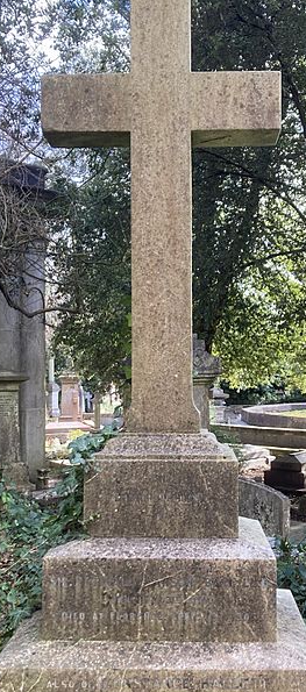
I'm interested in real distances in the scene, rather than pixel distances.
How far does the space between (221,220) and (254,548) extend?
24.4ft

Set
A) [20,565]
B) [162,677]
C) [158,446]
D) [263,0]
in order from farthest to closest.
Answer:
[263,0]
[20,565]
[158,446]
[162,677]

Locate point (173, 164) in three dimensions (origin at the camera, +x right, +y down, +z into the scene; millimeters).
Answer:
(100, -866, 3043)

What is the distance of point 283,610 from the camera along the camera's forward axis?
2.87 m

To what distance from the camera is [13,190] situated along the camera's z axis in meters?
8.90

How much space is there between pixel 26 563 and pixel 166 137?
104 inches

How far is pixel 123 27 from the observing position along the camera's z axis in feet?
31.1

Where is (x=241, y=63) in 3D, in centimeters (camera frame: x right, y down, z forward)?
(123, -394, 891)

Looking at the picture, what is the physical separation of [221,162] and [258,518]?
204 inches

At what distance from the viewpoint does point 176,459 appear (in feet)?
9.06

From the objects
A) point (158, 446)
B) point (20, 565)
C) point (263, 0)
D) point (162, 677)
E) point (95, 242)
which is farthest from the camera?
point (95, 242)

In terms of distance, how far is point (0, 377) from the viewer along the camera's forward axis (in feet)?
29.0

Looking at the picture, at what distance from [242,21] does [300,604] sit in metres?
8.03

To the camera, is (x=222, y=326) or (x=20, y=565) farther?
(x=222, y=326)

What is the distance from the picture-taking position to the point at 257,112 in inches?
121

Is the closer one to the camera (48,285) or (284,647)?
(284,647)

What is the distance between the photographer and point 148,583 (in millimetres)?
2517

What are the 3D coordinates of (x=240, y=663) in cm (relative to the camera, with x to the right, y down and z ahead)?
(33, 119, 236)

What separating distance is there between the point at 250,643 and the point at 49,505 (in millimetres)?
4534

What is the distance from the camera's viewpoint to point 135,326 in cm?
301

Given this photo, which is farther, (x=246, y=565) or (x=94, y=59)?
(x=94, y=59)

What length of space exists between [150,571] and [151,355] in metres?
0.98

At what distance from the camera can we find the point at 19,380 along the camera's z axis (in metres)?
9.11
